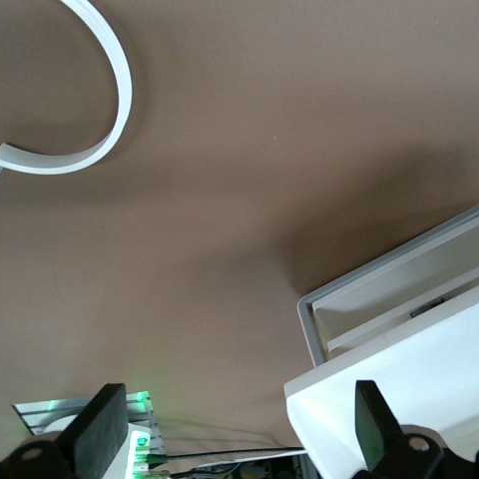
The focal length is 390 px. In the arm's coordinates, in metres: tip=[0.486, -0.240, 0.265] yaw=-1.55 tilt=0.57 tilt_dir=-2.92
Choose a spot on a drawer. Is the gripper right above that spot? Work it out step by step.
Drawer: at (423, 278)
Going straight down, the gripper lands at: (219, 142)
Gap right in the image ≈ 0.238 m
Gap up in the image ≈ -0.183 m
Image right, in the arm's axes = (cos(yaw), sin(yaw)) = (cos(-1.55), sin(-1.55)) = (0.021, -1.000)
Image up, in the arm's axes = (-sin(yaw), cos(yaw)) = (1.000, 0.021)
Move = gap right · image right + gap up · image up = 0.238 · (0.021, -1.000) + (-0.183) · (1.000, 0.021) = (-0.178, -0.242) m
Target = tip + move = (0.486, -0.240) + (-0.178, -0.242) = (0.308, -0.482) m
Length of the move = √((-0.178)² + (-0.242)²) = 0.300 m
Lined up (within 0.02 m)? 0.300 ≥ 0.02, so no
